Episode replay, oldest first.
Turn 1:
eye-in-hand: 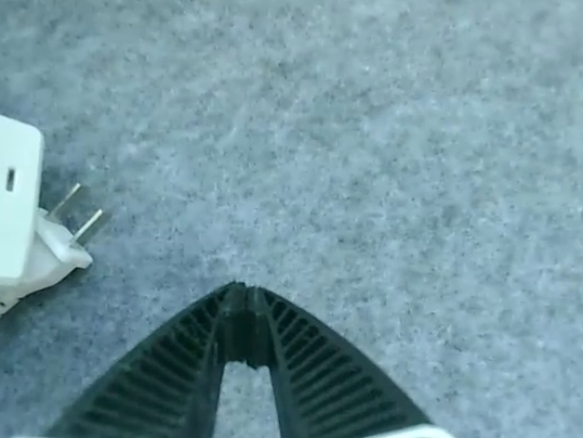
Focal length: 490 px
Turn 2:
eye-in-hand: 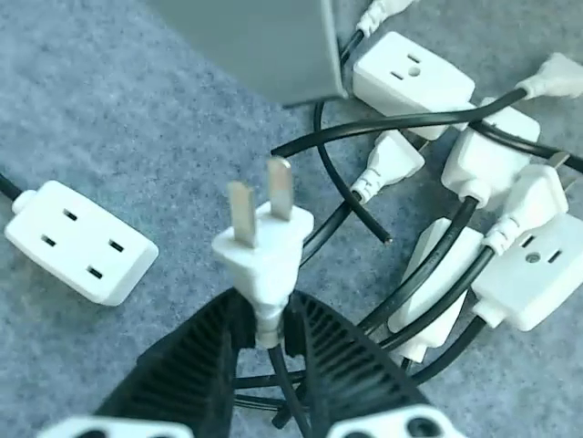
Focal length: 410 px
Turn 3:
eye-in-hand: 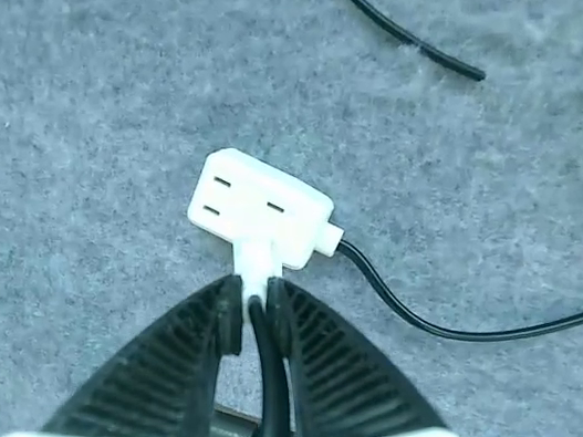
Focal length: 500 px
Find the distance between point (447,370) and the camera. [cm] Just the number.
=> 19.8
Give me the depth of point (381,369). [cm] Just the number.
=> 9.6
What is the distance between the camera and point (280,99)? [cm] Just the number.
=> 19.1
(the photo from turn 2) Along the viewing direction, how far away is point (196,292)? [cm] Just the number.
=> 17.7
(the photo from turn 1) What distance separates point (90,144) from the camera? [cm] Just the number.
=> 16.0
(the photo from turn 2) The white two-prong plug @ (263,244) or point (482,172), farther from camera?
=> point (482,172)
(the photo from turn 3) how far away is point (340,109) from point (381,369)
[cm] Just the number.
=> 11.4
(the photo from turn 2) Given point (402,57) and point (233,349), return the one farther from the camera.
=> point (402,57)
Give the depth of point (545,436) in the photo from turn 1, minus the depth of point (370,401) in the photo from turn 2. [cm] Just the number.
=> 7.2
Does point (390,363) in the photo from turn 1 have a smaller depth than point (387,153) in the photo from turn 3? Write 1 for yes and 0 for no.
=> 1
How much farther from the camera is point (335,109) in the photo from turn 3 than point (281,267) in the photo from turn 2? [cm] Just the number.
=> 8.0
